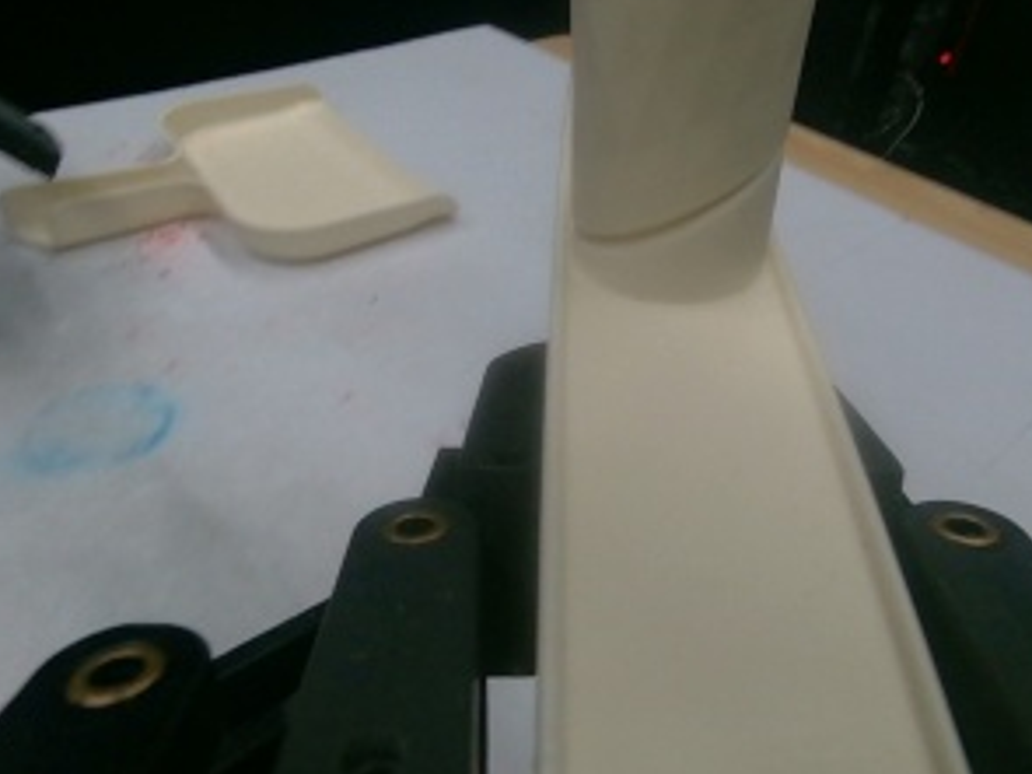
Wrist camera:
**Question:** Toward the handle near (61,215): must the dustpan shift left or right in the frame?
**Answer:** Left.

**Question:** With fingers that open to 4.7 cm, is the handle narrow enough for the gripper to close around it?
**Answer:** Yes.

